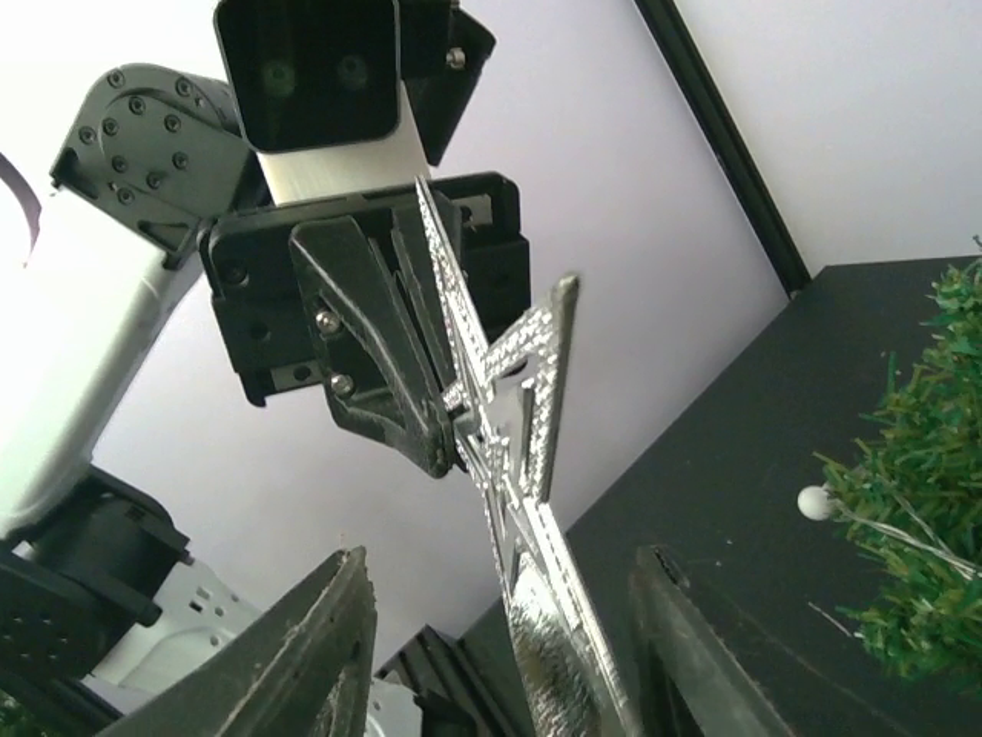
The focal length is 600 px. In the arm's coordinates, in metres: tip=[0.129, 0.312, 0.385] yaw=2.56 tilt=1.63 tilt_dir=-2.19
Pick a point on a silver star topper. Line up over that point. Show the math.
Silver star topper: pixel (550, 598)
Where the gripper would land: (505, 582)
Error right in the image: about 0.008 m
Error up in the image: about -0.009 m
Image right, in the arm's axes = (cos(yaw), sin(yaw)) = (cos(2.56), sin(2.56)) = (-0.836, 0.549)
Image up, in the arm's axes = (-sin(yaw), cos(yaw)) = (-0.549, -0.836)
Move = error right * image right + error up * image up = 0.008 * (-0.836, 0.549) + (-0.009) * (-0.549, -0.836) = (-0.002, 0.012) m
New position = tip + move = (0.129, 0.312) + (-0.002, 0.012) = (0.127, 0.324) m
Distance to move = sqrt((-0.002)^2 + 0.012^2) = 0.012 m
Lined up before moving (within 0.02 m)? 0.012 < 0.02, so yes
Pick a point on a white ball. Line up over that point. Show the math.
White ball: pixel (809, 502)
Where the gripper would land: (505, 582)
Error right in the image: about 0.064 m
Error up in the image: about 0.163 m
Image right, in the arm's axes = (cos(yaw), sin(yaw)) = (cos(2.56), sin(2.56)) = (-0.836, 0.549)
Image up, in the arm's axes = (-sin(yaw), cos(yaw)) = (-0.549, -0.836)
Move = error right * image right + error up * image up = 0.064 * (-0.836, 0.549) + 0.163 * (-0.549, -0.836) = (-0.143, -0.101) m
New position = tip + move = (0.129, 0.312) + (-0.143, -0.101) = (-0.014, 0.211) m
Distance to move = sqrt((-0.143)^2 + (-0.101)^2) = 0.175 m
Lined up before moving (within 0.02 m)? 0.175 >= 0.02, so no
